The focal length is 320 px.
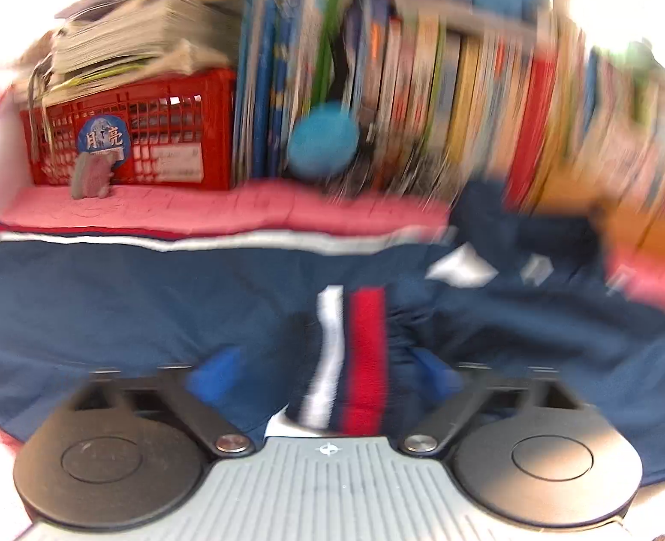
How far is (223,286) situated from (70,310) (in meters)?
0.11

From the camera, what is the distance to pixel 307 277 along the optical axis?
0.19 m

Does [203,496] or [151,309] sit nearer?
[203,496]

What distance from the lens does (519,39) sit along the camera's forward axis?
0.801 feet

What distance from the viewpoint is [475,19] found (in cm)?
24.2

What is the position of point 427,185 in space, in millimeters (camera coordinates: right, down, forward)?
(105, -94, 335)

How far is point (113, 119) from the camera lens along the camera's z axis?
28.1 centimetres

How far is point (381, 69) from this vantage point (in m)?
0.29

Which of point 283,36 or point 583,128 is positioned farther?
point 583,128

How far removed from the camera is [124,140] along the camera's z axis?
0.30m

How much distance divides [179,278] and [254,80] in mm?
216

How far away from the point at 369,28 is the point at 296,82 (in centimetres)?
10.0

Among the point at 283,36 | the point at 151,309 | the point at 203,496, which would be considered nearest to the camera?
the point at 203,496

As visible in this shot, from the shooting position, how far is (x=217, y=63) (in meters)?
0.24

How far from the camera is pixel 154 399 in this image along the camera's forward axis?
0.240ft

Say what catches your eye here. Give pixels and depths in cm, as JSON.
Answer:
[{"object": "navy jacket", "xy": [114, 303], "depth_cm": 16.2}, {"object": "blue ball", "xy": [322, 142], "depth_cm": 28.2}, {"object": "red crate", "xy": [157, 132], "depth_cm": 29.2}]

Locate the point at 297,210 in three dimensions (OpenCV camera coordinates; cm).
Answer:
(-3.2, -5.5, 28.9)

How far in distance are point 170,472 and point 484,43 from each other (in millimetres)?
420
